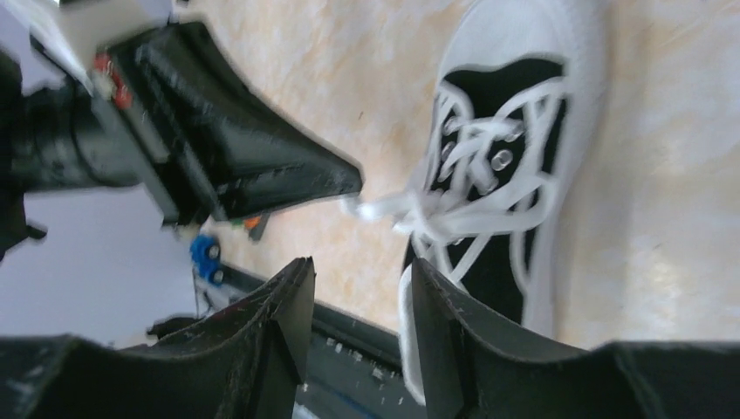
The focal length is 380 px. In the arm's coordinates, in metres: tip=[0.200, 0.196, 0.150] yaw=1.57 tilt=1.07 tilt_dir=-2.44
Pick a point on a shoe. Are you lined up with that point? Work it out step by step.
Shoe: pixel (523, 69)
Spot straight below the gripper: (462, 241)
Offset right in the image ~ 0.015 m
Offset up in the image ~ 0.086 m
Image right, in the arm's axes = (cos(yaw), sin(yaw)) = (cos(1.57), sin(1.57)) = (0.001, 1.000)
Image up, in the arm's axes = (-sin(yaw), cos(yaw)) = (-1.000, 0.001)
Move = offset right * image right + offset up * image up = 0.015 * (0.001, 1.000) + 0.086 * (-1.000, 0.001) = (-0.086, 0.015) m
Target = tip + move = (0.200, 0.196) + (-0.086, 0.015) = (0.114, 0.211) m
Distance to move = sqrt((-0.086)**2 + 0.015**2) = 0.087 m
Lined up (within 0.02 m)? 0.087 >= 0.02, so no
